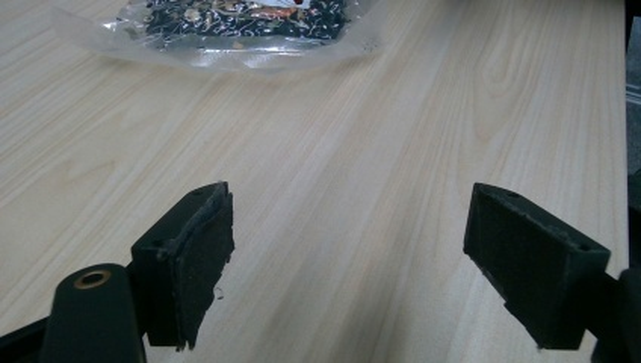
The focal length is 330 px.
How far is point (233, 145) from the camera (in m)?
0.175
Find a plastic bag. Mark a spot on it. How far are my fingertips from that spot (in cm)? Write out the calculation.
Where the fingertips would meet: at (348, 203), depth ≈ 11.4 cm
Plastic bag: at (215, 35), depth ≈ 22.0 cm
Forward = object depth − fingertip depth = 22.0 − 11.4 = 10.6 cm
Right of the fingertips ≈ -8.0 cm
Down from the fingertips ≈ -10.6 cm
Distance = √(forward² + right² + down²) = √(10.6² + (-8.0)² + (-10.6)²) = 17.0 cm
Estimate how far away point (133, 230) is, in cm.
15.0
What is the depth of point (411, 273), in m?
0.139
